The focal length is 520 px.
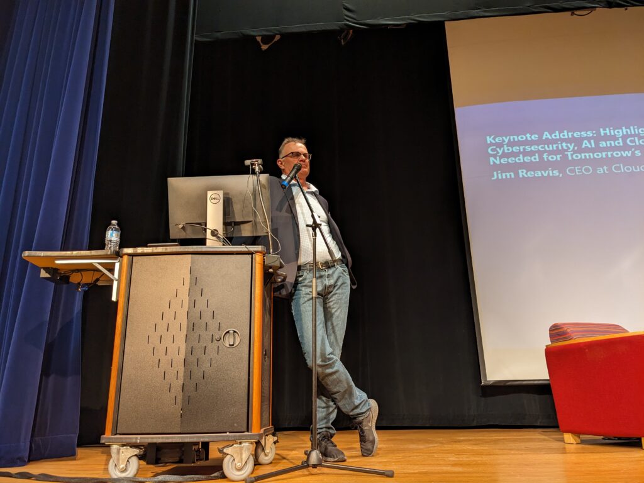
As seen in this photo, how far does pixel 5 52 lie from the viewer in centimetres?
274

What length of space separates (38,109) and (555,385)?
3.26 metres

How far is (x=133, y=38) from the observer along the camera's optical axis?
342 centimetres

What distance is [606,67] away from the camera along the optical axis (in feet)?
13.1

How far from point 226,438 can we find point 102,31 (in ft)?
7.67

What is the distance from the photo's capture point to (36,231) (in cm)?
245

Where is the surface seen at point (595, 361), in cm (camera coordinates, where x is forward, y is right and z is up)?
(274, 145, -64)

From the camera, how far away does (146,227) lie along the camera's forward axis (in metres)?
3.26

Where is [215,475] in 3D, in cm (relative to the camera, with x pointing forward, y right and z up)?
(186, -38, -84)

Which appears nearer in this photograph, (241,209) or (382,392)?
(241,209)

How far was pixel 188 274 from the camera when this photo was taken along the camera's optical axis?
2.03 meters

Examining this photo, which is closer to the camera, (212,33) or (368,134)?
(212,33)

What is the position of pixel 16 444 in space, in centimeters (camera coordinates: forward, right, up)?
(222, -132, -87)

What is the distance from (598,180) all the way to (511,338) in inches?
51.5

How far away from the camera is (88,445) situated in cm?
317

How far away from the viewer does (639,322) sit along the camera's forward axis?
11.4ft

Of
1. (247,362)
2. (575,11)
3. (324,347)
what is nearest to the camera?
(247,362)

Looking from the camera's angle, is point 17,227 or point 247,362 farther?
point 17,227

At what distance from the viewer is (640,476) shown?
70.8 inches

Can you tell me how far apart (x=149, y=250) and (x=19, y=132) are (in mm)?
1176

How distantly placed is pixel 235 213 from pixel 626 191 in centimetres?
290

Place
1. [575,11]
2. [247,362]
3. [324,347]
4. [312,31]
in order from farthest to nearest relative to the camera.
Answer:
[575,11], [312,31], [324,347], [247,362]

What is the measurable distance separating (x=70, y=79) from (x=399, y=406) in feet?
9.91
